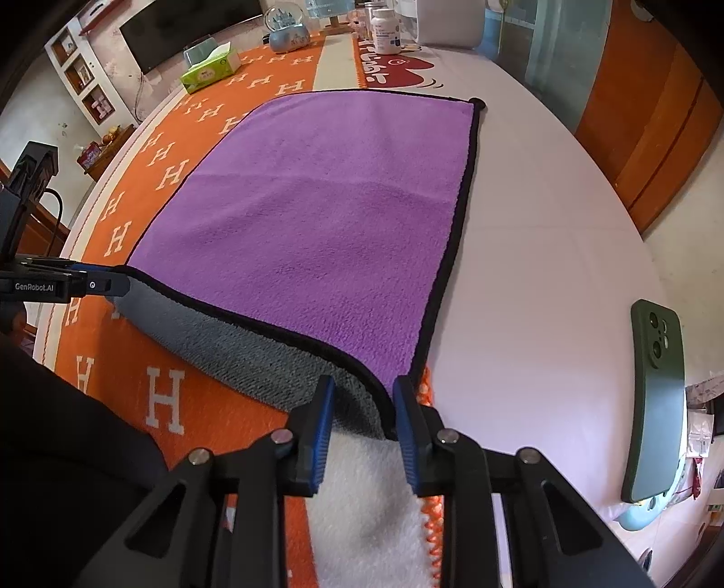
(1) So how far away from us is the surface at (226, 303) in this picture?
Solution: 17.0 cm
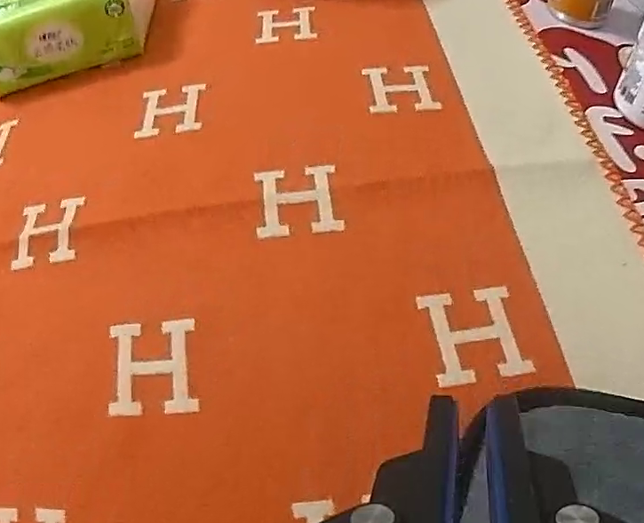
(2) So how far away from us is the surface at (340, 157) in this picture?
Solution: 30.3 cm
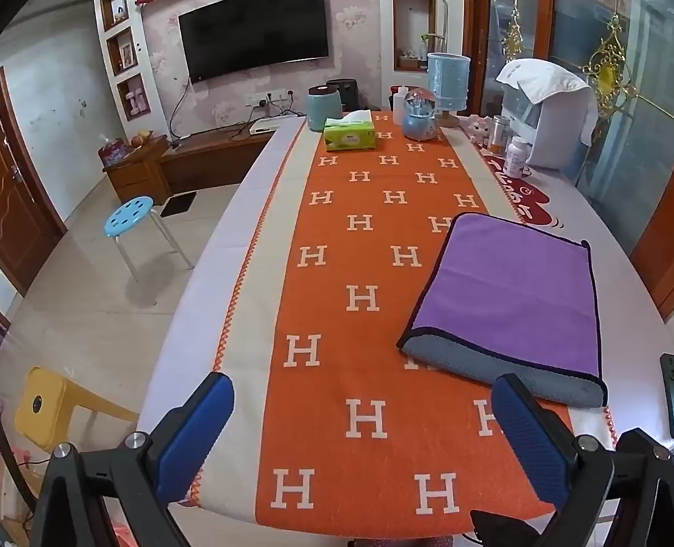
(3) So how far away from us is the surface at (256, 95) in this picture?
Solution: 209.5 cm
